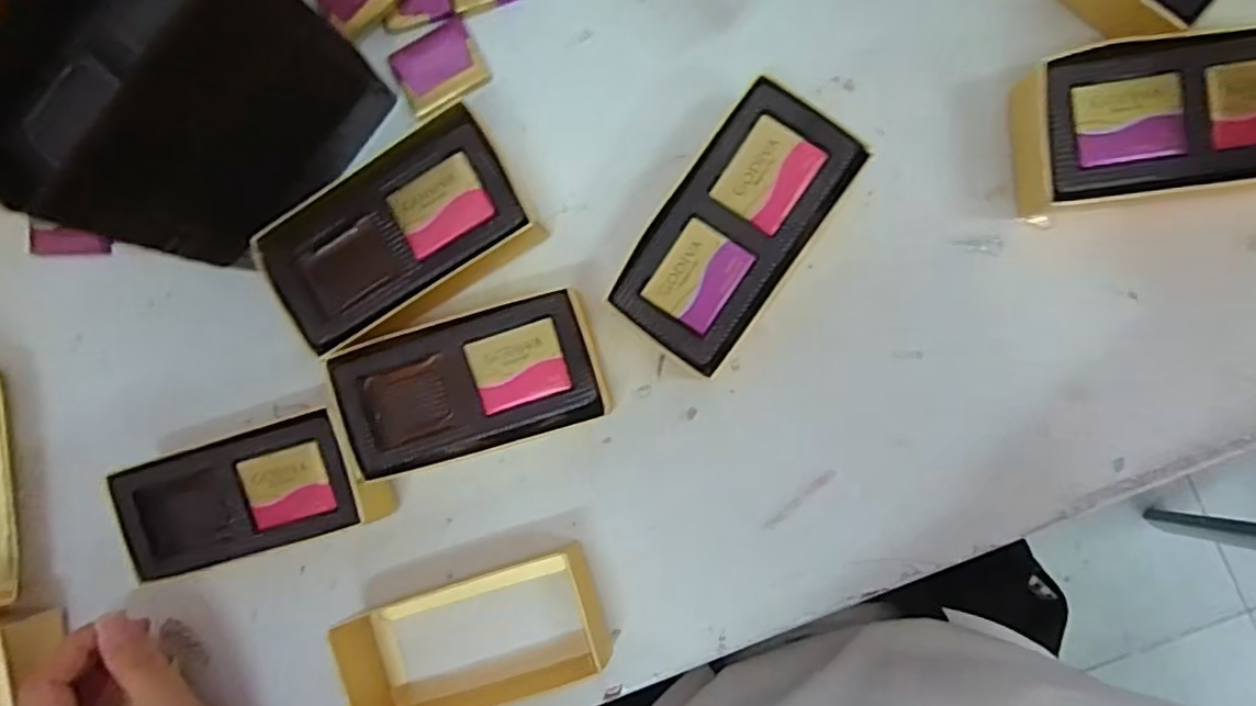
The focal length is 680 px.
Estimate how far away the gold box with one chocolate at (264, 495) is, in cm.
31.7
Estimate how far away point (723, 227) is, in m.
0.276
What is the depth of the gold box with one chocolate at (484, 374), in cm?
30.6
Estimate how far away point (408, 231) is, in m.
0.288
